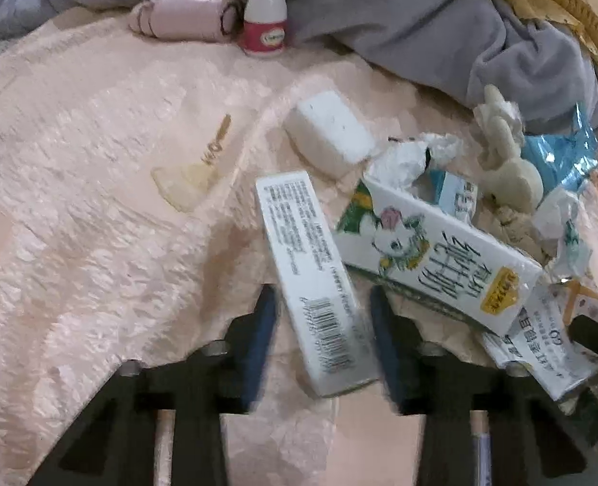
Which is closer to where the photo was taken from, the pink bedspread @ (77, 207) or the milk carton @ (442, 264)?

the milk carton

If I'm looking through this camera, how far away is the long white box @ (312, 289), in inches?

4.5 in

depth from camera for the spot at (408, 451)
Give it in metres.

0.121 m

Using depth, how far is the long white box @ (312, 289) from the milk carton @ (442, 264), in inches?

2.8 in

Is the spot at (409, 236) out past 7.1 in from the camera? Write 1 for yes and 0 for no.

0

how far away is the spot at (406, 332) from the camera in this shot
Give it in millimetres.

88 mm

